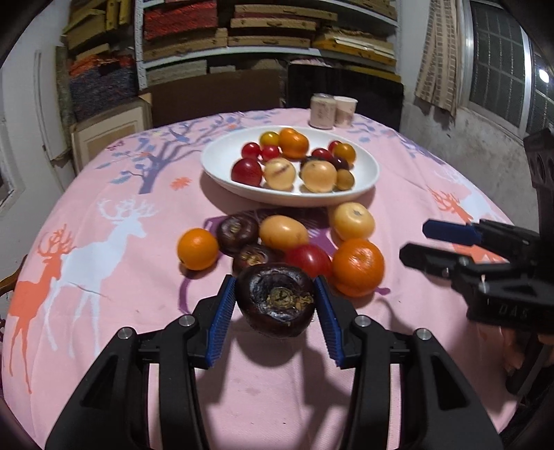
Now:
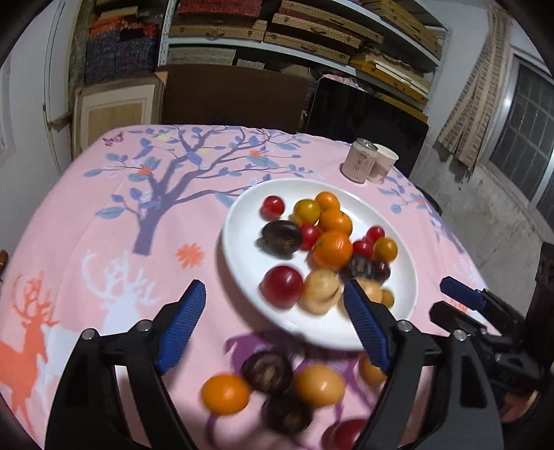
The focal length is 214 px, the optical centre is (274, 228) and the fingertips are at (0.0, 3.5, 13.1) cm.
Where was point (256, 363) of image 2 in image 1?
[225, 225]
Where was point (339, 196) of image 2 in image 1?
[299, 130]
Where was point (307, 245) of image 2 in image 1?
[270, 157]
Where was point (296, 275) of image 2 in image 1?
[255, 162]
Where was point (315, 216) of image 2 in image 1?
[275, 140]
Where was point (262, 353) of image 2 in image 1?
[230, 217]
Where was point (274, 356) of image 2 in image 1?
[241, 217]
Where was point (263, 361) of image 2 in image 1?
[230, 221]
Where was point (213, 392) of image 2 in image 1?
[184, 242]
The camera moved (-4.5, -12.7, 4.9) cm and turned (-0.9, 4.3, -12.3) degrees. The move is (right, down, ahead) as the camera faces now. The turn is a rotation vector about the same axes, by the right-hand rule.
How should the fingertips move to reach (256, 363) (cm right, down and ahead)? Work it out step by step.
Match in image 1: (225, 225)
Lens distortion: too large to triangulate
Estimated depth ≈ 14.5 cm
Right of the camera ≈ -1.4 cm
Down from the camera ≈ 10.9 cm
From the fingertips = (right, down, depth) - fingertips = (-1.4, 10.9, 14.5) - (0.0, 3.5, 13.1) = (-1.4, 7.4, 1.4) cm
Is that point where the fingertips would close? no
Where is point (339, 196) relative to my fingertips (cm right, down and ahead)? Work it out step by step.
Match in image 1: (299, 130)
Lens distortion: too large to triangulate
Estimated depth ≈ 33.5 cm
Right of the camera ≈ 10.6 cm
Down from the camera ≈ -5.1 cm
From the fingertips = (right, down, depth) - fingertips = (10.6, -5.1, 33.5) - (0.0, 3.5, 13.1) = (10.6, -8.6, 20.4) cm
Is that point where the fingertips would close? no
